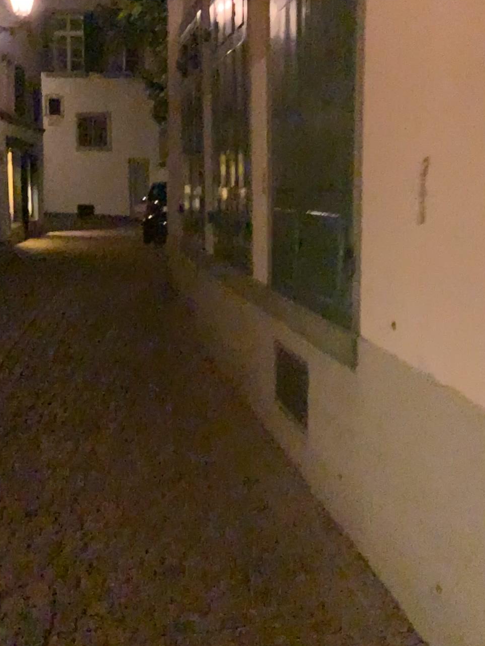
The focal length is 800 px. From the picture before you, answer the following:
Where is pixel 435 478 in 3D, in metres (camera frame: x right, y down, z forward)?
(0.61, 0.49, 2.55)

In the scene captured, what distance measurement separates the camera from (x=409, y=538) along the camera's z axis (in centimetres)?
280

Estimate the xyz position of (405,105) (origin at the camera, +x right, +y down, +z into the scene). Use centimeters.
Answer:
(55, -73, 263)

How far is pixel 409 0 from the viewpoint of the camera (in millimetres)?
2554

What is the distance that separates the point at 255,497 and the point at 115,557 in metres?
0.76

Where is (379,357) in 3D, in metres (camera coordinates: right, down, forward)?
(0.52, 0.13, 3.03)

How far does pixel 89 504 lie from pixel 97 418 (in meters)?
1.07

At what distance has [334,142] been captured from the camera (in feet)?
11.4

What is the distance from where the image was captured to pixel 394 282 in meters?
2.86

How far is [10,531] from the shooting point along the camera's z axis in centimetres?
351

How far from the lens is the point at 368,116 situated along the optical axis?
3.04 m

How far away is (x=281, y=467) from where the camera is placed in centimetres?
413

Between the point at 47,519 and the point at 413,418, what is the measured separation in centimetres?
177

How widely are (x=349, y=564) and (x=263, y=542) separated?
38 centimetres

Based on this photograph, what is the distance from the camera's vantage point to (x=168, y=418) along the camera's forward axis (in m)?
4.74

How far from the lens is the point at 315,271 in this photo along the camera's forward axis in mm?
3868
